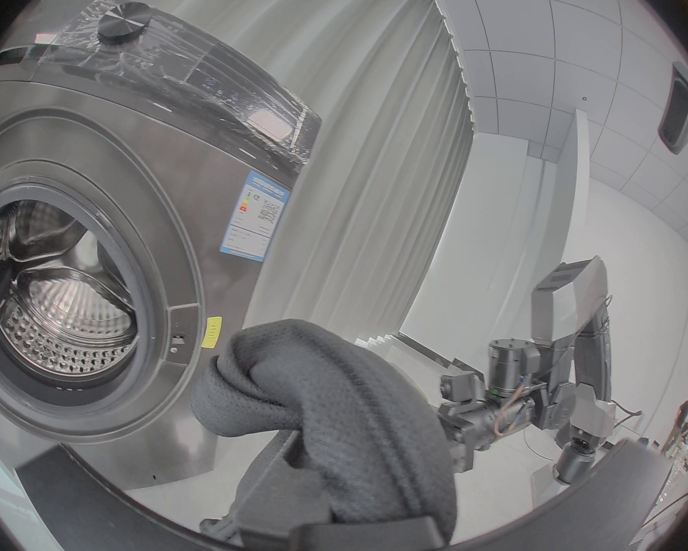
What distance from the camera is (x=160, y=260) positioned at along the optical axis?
0.188m

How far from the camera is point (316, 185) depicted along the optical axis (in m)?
0.837

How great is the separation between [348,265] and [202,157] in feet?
3.329

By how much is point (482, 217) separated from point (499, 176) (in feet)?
1.930

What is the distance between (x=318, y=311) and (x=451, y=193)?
1918mm

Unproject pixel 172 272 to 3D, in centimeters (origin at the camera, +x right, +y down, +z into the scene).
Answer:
(-20.6, -0.5, 20.2)

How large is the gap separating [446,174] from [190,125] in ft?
6.922

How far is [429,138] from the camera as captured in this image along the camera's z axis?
127.1 cm

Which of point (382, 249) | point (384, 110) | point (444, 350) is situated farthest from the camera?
point (444, 350)

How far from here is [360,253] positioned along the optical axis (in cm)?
120.8

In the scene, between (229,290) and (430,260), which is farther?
(430,260)

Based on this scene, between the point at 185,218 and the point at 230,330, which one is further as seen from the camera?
the point at 230,330

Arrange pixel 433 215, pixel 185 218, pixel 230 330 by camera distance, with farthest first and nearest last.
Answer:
pixel 433 215 → pixel 230 330 → pixel 185 218

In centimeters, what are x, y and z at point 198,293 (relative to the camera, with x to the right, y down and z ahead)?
(-18.9, 2.2, 23.2)

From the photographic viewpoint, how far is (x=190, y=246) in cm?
20.5

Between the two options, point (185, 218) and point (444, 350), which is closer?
point (185, 218)

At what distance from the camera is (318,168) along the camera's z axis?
2.697 feet

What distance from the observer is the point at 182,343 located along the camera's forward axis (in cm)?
23.3

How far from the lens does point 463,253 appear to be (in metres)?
2.141

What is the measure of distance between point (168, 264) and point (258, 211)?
5.21 inches

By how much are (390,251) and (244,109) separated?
4.453 ft

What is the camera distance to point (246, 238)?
254 millimetres

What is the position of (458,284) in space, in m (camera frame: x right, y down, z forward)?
(1.288, 0.097, 2.139)
